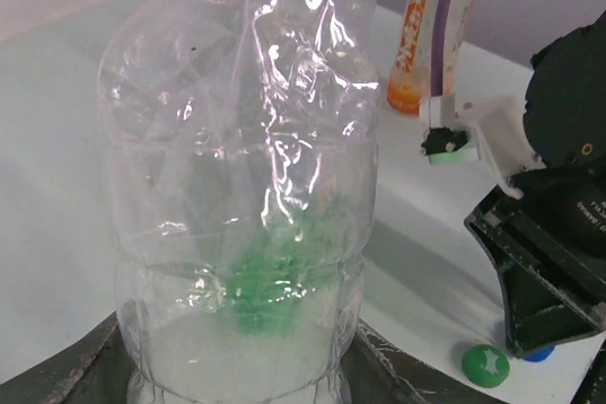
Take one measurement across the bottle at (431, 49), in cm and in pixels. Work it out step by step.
Real span ≈ 5.5 cm
Edge pixels: (400, 42), (456, 56)
Span in the image = √((456 − 400)² + (56 − 42)²) = 58 px
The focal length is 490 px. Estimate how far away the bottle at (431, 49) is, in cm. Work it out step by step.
Distance = focal length × real span ÷ span in the image = 490 × 5.5 ÷ 58 = 46.5 cm
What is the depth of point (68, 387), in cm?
8.8
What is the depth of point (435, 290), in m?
0.387
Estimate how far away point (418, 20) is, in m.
0.454
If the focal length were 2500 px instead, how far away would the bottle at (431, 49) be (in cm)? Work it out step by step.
Distance = focal length × real span ÷ span in the image = 2500 × 5.5 ÷ 58 = 237.1 cm
